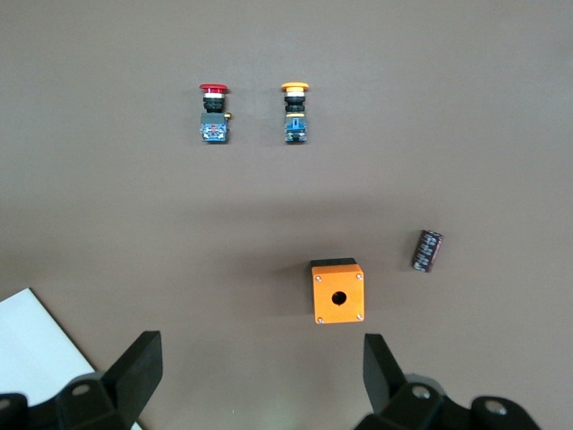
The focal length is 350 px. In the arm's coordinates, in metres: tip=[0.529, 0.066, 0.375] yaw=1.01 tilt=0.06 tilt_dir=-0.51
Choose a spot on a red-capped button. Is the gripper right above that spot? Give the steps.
Red-capped button: pixel (218, 89)
Spot straight below the gripper: (278, 211)
Gap right in the image: about -0.080 m
Gap up in the image: about 0.176 m
Image right, in the arm's axes = (cos(yaw), sin(yaw)) = (cos(1.01), sin(1.01)) = (0.532, 0.847)
Image up, in the arm's axes = (-sin(yaw), cos(yaw)) = (-0.847, 0.532)
Move = gap right * image right + gap up * image up = -0.080 * (0.532, 0.847) + 0.176 * (-0.847, 0.532) = (-0.192, 0.026) m
Goal = tip + move = (0.529, 0.066) + (-0.192, 0.026) = (0.337, 0.092) m
Length of the move = sqrt((-0.192)^2 + 0.026^2) = 0.194 m
Lined up (within 0.02 m)? 0.194 >= 0.02, so no
